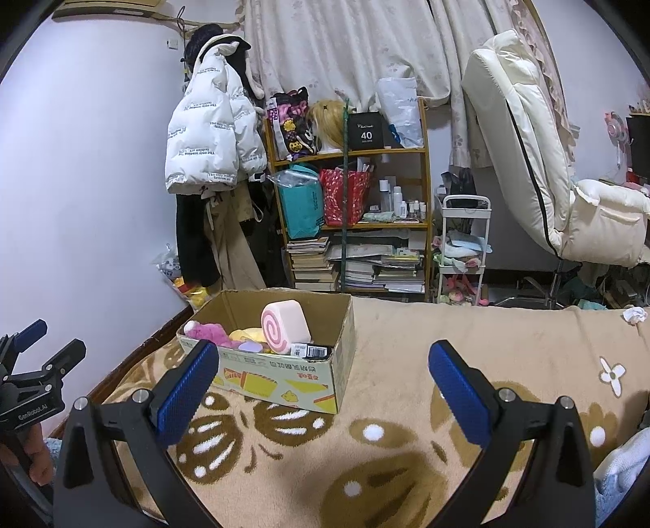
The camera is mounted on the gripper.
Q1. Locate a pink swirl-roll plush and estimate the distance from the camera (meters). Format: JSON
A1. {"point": [284, 327], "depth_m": 0.352}

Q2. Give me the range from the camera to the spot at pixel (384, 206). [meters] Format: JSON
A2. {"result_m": 1.113}

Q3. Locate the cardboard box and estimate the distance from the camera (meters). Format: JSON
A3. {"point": [280, 378], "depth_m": 0.287}

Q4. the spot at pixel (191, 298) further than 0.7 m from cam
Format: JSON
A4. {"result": true}

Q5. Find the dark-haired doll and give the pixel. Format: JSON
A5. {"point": null}

